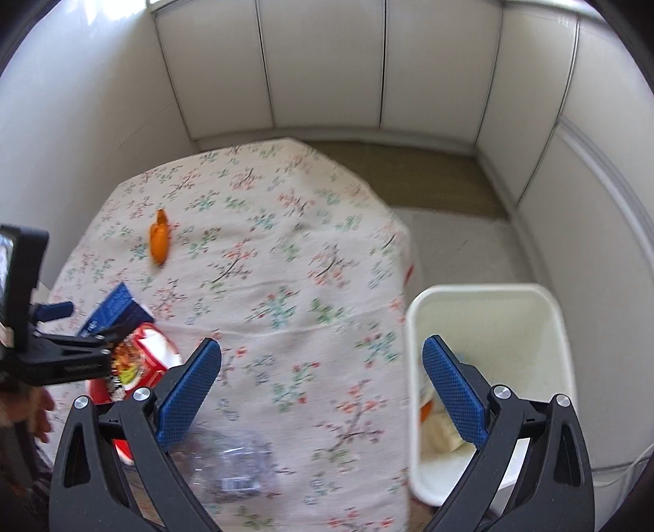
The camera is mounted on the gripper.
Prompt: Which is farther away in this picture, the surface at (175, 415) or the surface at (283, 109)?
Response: the surface at (283, 109)

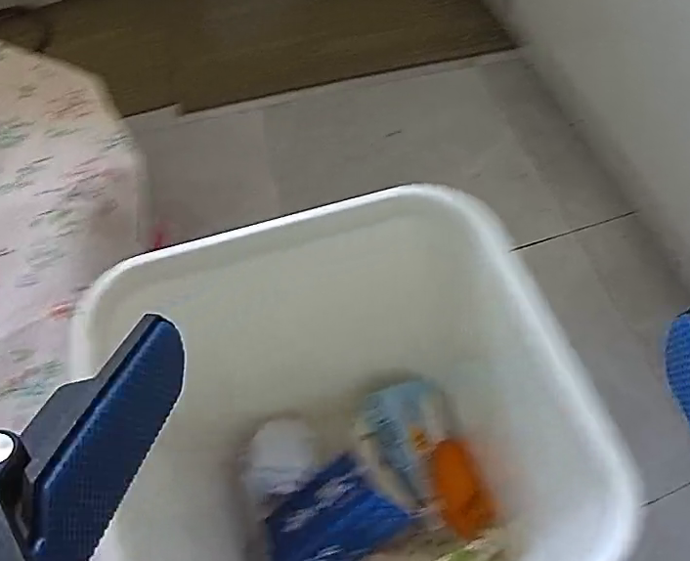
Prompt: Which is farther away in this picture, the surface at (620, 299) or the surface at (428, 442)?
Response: the surface at (620, 299)

